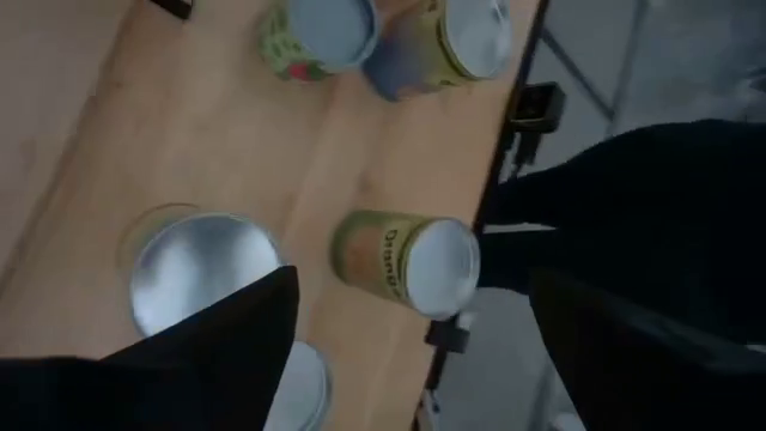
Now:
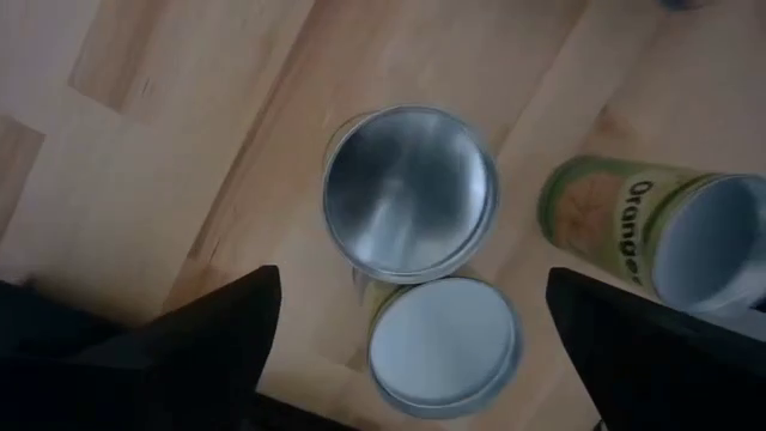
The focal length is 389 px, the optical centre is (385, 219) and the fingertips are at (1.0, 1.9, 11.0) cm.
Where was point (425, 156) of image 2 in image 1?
[218, 250]
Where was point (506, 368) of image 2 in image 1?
[323, 405]
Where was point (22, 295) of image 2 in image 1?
out of view
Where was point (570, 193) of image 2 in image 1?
[349, 243]
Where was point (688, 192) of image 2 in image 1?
[417, 235]
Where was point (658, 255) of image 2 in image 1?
[409, 282]
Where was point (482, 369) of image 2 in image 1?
[305, 412]
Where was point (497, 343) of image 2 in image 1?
[314, 386]
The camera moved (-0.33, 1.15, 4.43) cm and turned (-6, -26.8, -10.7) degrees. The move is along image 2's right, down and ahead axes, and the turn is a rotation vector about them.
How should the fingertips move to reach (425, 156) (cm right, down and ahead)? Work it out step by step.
Match in image 1: (218, 250)
Lens distortion: small
Without the rotation = (218, 250) rotated by (6, 26.8, 10.7) degrees = (410, 195)
Parallax in y = 195 - 156 = 39 px
Pixels from centre = 195 - 219 = -24 px
Depth = (focal length * move down - pixels from centre * move ahead) / parallax = (389 * 1.15 - (-24) * 4.43) / 39 = (447.35 - (-106.32)) / 39 = 553.67 / 39 = 14.2 cm
Right of the camera = (x - centre x) * depth / focal length = (425 - 385) * 14.2 / 389 = 1.5 cm
Down from the camera = (y - centre y) * depth / focal length = (156 - 219) * 14.2 / 389 = -2.3 cm
From the fingertips = (right, down, depth) - fingertips = (1.5, -2.3, 14.2) - (1.0, 1.9, 11.0) = (0.5, -4.2, 3.2) cm
Would the fingertips close on that exact spot? no
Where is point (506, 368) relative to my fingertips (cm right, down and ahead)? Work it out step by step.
Match in image 1: (323, 405)
Lens distortion: small, but the point shifts too little to triangulate reliably
Depth: about 16.9 cm
Right of the camera = (x - centre x) * depth / focal length = (506 - 385) * 16.9 / 389 = 5.3 cm
Down from the camera = (y - centre y) * depth / focal length = (368 - 219) * 16.9 / 389 = 6.5 cm
From the fingertips = (right, down, depth) - fingertips = (5.3, 6.5, 16.9) - (1.0, 1.9, 11.0) = (4.3, 4.6, 5.9) cm
Would the fingertips close on that exact spot? no
